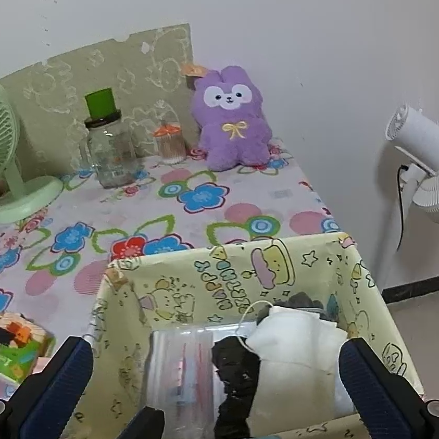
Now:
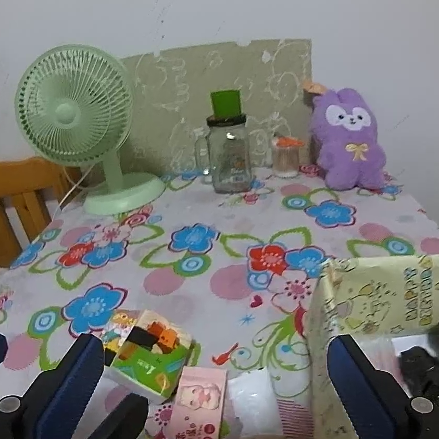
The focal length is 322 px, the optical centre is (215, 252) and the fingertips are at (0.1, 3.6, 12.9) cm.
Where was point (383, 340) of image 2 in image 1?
[194, 331]
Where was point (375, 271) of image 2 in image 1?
[160, 267]
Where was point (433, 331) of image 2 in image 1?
[257, 320]
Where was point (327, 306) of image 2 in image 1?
[92, 306]
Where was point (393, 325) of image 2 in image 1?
[209, 314]
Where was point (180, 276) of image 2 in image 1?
[53, 276]
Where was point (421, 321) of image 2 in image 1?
[240, 310]
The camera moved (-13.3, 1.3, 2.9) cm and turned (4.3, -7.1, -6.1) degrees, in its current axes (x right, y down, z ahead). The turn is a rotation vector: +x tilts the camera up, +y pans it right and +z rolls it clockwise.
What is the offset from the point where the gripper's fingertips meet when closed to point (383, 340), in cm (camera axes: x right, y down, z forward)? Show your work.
In image 1: (194, 331)
Lens distortion: too large to triangulate
Depth ≈ 24.4 cm
Right of the camera ≈ 14.6 cm
Down from the camera ≈ 7.7 cm
Offset = (right, down, depth) − fingertips = (14.6, 7.7, 24.4) − (0.1, 3.6, 12.9) = (14.5, 4.1, 11.5) cm
Is that point where the fingertips would close? no
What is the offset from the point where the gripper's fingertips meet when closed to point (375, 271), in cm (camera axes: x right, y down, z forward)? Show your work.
In image 1: (160, 267)
Lens distortion: too large to triangulate
Depth ≈ 22.0 cm
Right of the camera ≈ 12.0 cm
Down from the camera ≈ 1.4 cm
Offset = (right, down, depth) − fingertips = (12.0, 1.4, 22.0) − (0.1, 3.6, 12.9) = (11.9, -2.2, 9.1) cm
Is that point where the fingertips would close? no
